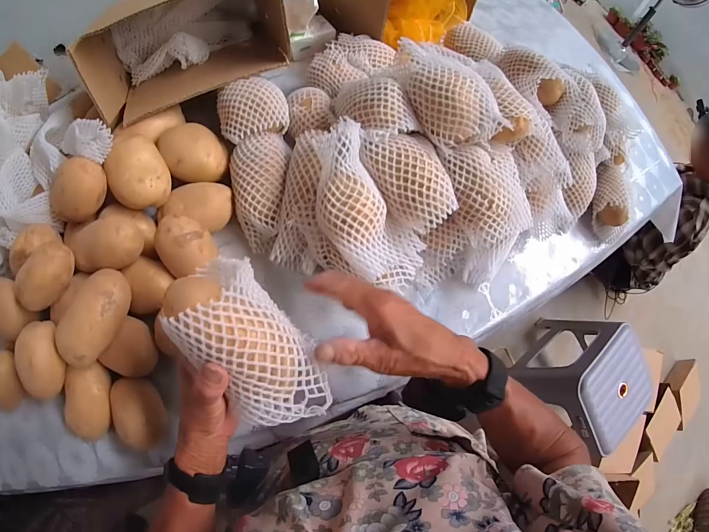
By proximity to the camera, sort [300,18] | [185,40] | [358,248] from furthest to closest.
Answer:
[300,18] > [185,40] > [358,248]

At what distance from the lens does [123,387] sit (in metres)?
0.34

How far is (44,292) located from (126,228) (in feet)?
0.41

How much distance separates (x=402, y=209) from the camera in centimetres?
38.0

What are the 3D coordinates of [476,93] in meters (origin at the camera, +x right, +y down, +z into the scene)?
(0.141, -0.187, 0.349)

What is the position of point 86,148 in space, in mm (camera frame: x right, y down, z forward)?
(-314, -141, 321)

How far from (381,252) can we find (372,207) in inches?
1.88

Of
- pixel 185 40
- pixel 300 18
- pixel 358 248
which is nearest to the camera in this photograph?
pixel 358 248

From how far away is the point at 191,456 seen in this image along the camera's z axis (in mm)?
261

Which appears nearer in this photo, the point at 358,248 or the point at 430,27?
the point at 358,248

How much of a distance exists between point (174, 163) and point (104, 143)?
0.321 ft

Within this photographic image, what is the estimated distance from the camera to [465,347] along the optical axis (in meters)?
0.29

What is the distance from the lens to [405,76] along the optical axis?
384 millimetres

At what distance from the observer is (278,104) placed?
1.392 feet

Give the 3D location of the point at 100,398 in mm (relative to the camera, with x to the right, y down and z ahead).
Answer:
(-301, 166, 333)

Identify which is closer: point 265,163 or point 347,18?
point 265,163

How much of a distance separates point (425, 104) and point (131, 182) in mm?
352

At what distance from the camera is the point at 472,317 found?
0.46 metres

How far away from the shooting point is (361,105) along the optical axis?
0.39 metres

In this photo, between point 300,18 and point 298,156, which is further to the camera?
point 300,18

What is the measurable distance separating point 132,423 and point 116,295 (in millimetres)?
149

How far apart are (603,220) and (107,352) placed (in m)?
0.74

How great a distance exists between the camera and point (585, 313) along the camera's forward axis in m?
1.27
